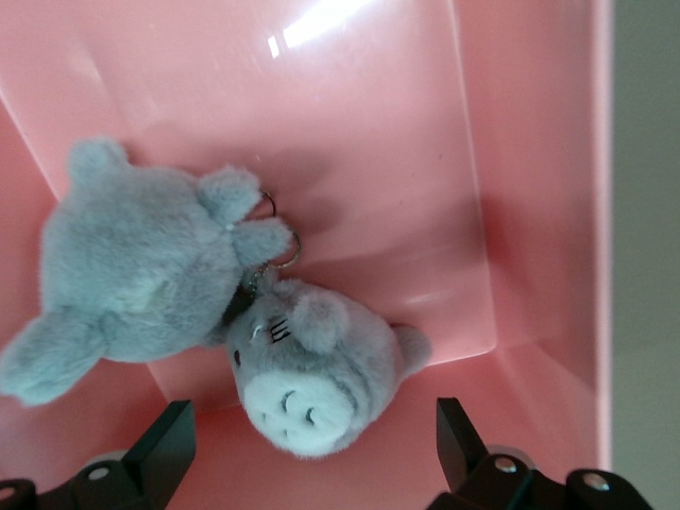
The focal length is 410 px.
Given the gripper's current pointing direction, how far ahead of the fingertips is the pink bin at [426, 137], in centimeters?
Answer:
5.2 cm
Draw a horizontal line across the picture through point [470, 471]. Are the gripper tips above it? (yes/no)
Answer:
Yes
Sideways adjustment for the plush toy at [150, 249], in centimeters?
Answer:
Left 6.4 cm
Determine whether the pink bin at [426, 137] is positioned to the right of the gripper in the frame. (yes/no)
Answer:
Yes
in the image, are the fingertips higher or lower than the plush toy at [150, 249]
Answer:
Lower
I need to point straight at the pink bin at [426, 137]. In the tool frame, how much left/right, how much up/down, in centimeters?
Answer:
Right 5.3 cm / up 11.3 cm
